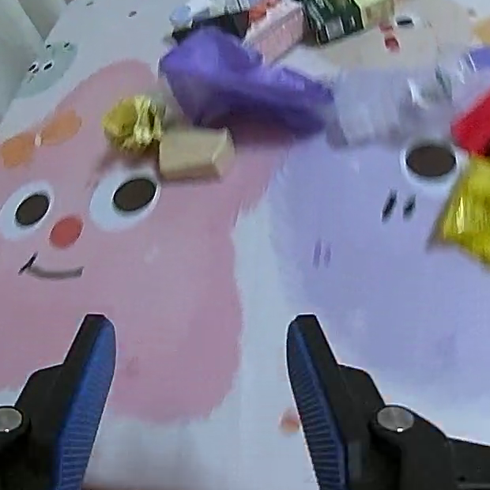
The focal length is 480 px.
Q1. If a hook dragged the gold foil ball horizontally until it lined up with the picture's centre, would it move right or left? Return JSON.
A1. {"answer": "right"}

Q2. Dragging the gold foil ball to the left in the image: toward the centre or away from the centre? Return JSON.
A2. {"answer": "away from the centre"}

